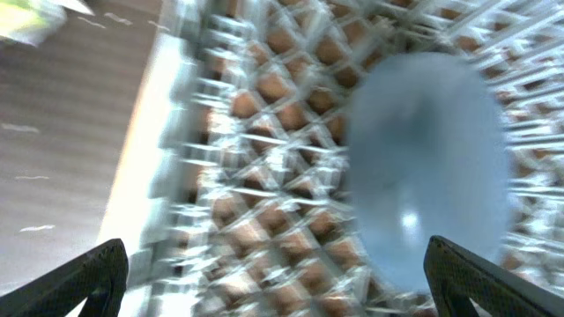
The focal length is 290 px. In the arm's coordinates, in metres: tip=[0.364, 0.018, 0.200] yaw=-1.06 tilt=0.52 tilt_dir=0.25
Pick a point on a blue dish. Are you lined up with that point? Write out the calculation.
Blue dish: at (427, 167)
Going straight down, the gripper lands at: (252, 204)
Gap right in the picture: about 0.103 m
Gap up in the picture: about 0.034 m
Picture right, in the arm's axes = (cos(yaw), sin(yaw)) = (cos(-1.06), sin(-1.06)) = (0.489, -0.872)
Picture up, in the arm's axes = (-sin(yaw), cos(yaw)) = (0.872, 0.489)
Move = gap right * picture right + gap up * picture up = 0.103 * (0.489, -0.872) + 0.034 * (0.872, 0.489) = (0.080, -0.073) m
Target = tip + move = (0.364, 0.018) + (0.080, -0.073) = (0.444, -0.055) m
Distance to move = sqrt(0.080^2 + (-0.073)^2) = 0.108 m
Lined up (within 0.02 m)? 0.108 >= 0.02, so no
